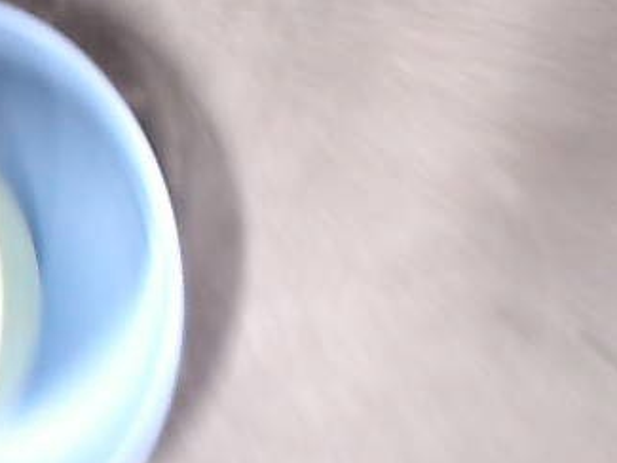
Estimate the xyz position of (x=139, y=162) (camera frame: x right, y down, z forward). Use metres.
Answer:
(-0.054, -0.022, 0.272)

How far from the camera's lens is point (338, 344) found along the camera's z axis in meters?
0.264

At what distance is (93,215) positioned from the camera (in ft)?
0.898

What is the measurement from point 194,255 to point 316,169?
0.159ft

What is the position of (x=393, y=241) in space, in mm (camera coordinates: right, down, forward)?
(26, 3, 262)

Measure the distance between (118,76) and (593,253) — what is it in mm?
159

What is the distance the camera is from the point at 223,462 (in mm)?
272

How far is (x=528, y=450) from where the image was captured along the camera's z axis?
249 millimetres

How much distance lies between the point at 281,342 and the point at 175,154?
2.78 inches

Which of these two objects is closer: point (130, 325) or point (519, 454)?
point (519, 454)

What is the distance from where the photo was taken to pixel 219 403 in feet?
0.898

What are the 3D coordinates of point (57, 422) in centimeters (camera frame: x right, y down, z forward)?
(-8.5, 6.5, 28.1)

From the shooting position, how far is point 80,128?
0.270 meters

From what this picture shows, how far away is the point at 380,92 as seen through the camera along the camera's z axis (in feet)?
0.866

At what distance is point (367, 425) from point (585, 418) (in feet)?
0.205

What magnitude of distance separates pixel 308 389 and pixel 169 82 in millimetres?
109

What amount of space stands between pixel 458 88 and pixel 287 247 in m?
0.069

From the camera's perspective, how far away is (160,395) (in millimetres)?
268

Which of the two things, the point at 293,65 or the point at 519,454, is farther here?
the point at 293,65

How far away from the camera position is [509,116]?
10.02 inches

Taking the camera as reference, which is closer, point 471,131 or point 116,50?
point 471,131
